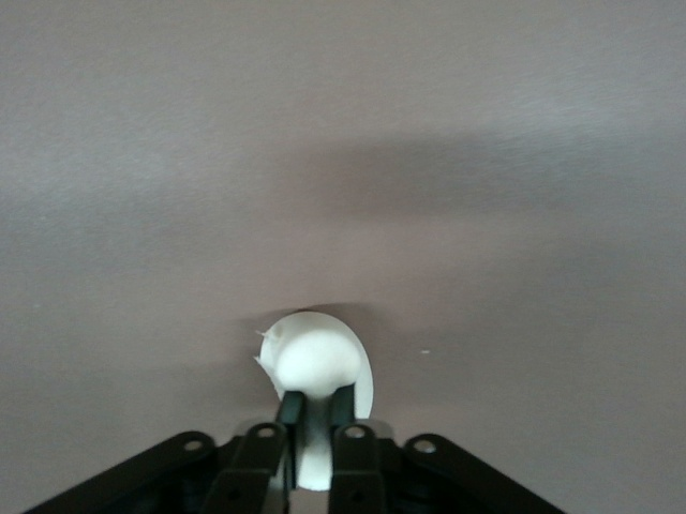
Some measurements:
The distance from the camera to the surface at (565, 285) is 17.9 centimeters.
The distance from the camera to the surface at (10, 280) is 16.4 centimeters.
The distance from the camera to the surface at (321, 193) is 16.5 centimeters.
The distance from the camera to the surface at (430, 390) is 18.5 centimeters.
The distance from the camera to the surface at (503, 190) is 16.9 centimeters.
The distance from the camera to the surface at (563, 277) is 17.8 centimeters.
